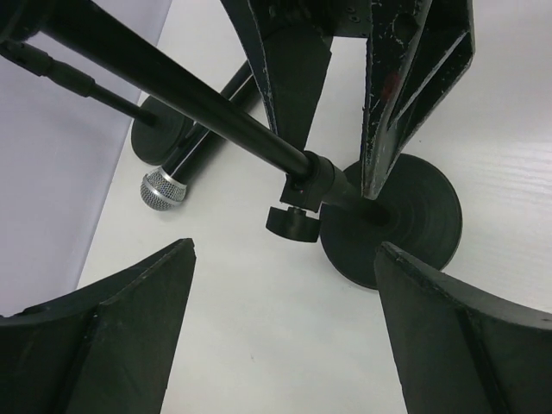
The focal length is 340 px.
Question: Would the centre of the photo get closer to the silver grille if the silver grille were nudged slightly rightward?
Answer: yes

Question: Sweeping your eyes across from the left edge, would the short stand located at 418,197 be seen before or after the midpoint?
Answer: after

